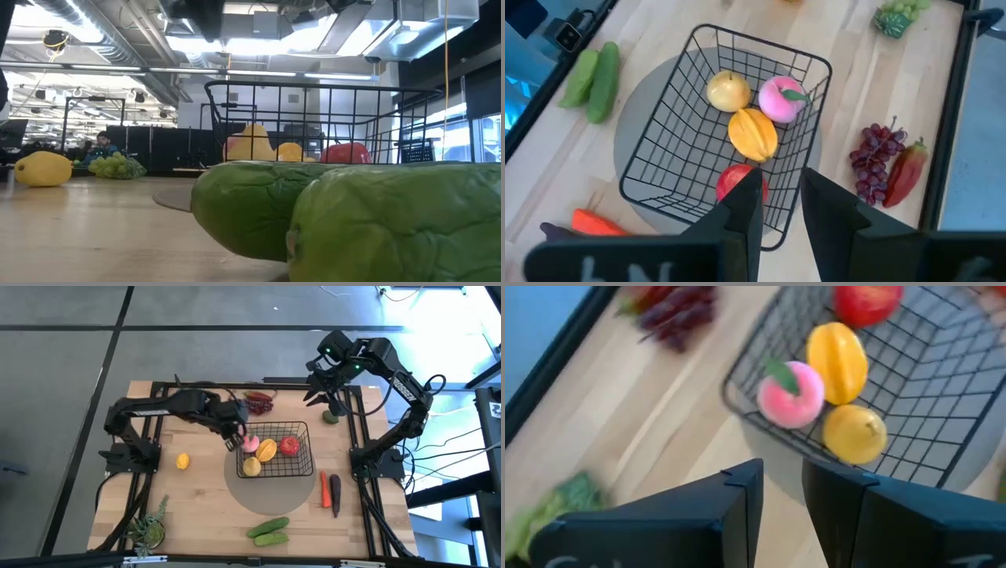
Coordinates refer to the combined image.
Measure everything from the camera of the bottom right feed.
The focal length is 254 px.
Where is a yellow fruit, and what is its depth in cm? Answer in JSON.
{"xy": [854, 433], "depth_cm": 28.9}
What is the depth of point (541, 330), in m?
0.361
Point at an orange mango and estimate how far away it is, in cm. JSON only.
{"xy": [838, 363], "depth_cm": 30.1}
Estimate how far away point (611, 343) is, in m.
0.371
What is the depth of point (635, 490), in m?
0.360
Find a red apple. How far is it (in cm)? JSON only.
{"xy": [865, 302], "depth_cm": 29.5}
